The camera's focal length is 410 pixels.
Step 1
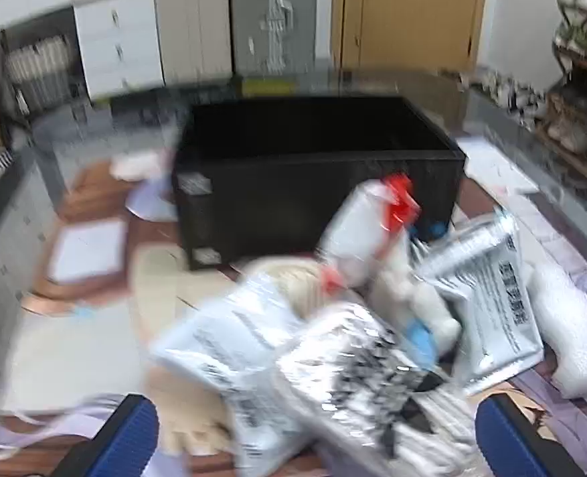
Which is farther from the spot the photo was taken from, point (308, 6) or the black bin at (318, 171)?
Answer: point (308, 6)
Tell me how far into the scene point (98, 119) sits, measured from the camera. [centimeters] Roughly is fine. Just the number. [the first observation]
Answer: 52
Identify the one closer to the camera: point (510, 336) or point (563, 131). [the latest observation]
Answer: point (510, 336)
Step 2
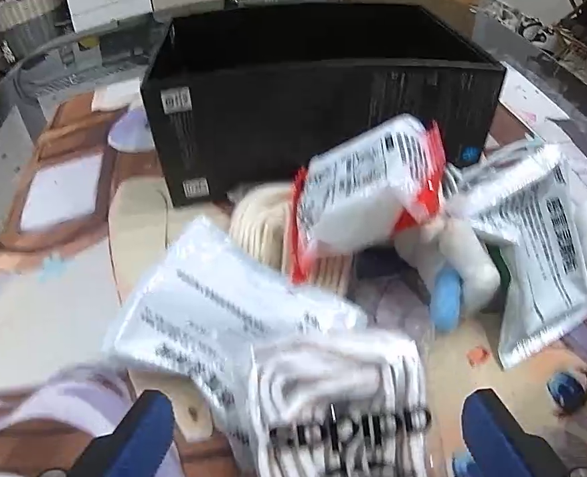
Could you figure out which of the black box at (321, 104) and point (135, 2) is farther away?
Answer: point (135, 2)
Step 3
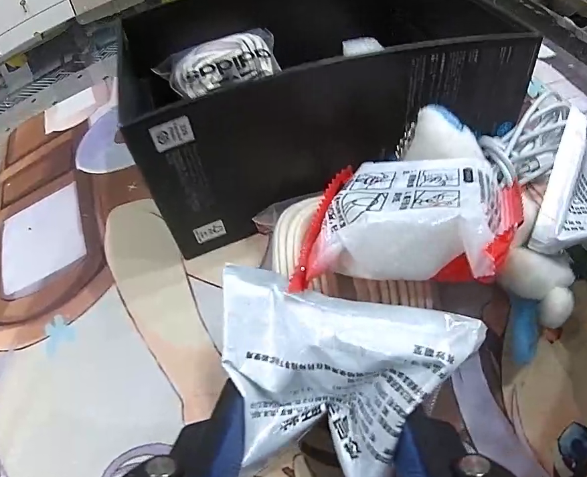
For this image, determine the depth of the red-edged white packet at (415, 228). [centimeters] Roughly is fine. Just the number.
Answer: 11
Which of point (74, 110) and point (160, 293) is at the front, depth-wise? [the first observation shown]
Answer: point (160, 293)
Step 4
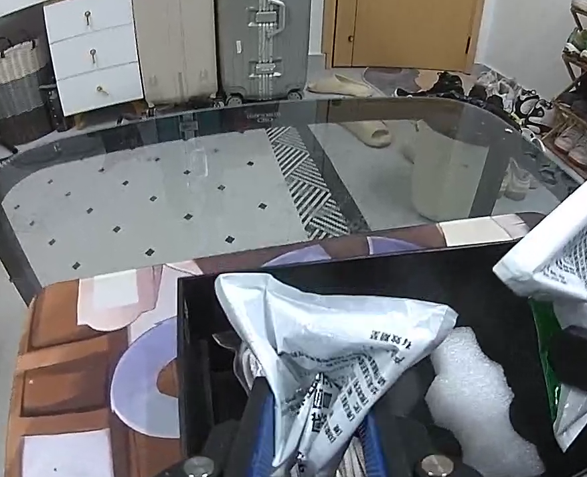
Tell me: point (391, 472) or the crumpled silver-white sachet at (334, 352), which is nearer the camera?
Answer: point (391, 472)
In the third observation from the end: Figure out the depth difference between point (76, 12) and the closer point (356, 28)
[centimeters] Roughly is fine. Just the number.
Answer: 109
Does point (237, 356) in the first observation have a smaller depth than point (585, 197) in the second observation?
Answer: yes
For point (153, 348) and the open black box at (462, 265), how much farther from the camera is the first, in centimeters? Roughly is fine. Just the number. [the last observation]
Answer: 3
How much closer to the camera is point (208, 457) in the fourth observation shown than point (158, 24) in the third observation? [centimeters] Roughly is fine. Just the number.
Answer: 12
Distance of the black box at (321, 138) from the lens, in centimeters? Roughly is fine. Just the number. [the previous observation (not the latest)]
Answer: 15
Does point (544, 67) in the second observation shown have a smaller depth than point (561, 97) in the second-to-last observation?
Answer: no
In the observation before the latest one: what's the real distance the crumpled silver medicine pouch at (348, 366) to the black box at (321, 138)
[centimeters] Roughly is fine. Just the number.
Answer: 9
